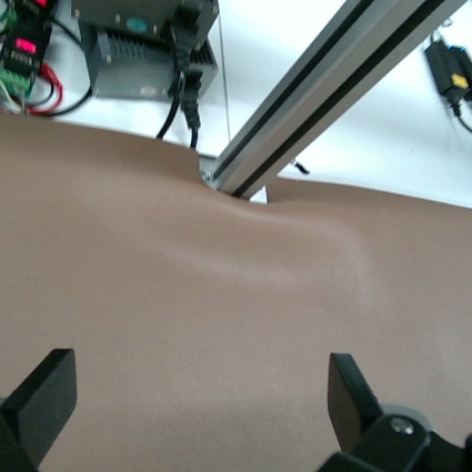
Operator: how far sideways is the aluminium bar located at <371, 57> from the tool tip
Options: left by 9.2 cm | right by 9.2 cm
Robot: right by 9.2 cm
Operator: What is the depth gap between the gripper fingertips and the aluminium bar located at <371, 57>, along the approach direction only?
Options: 5.1 cm | 9.9 cm
Robot: 9.9 cm
